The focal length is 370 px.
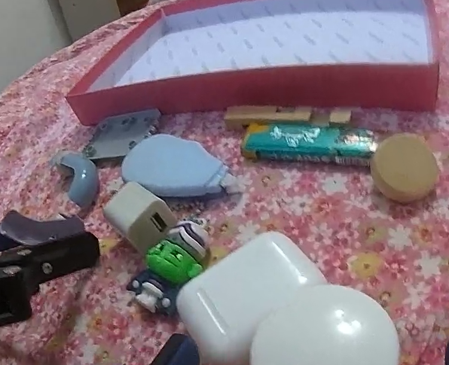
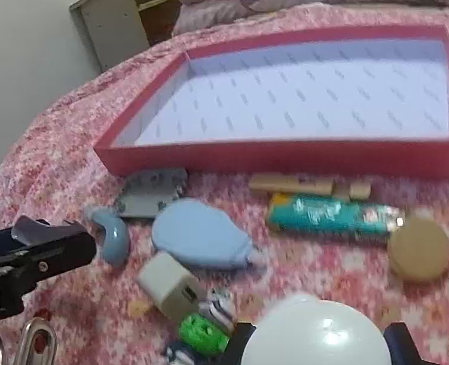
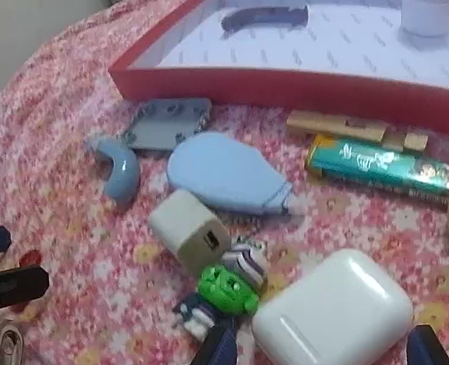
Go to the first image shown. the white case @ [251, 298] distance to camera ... 127 millimeters
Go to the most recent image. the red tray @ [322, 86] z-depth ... 190 millimeters
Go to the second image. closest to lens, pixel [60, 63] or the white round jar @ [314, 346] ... the white round jar @ [314, 346]
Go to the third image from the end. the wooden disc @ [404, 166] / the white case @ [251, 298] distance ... 88 millimeters
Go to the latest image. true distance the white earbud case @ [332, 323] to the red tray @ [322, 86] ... 126 millimeters
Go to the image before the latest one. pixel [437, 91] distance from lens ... 248 millimeters
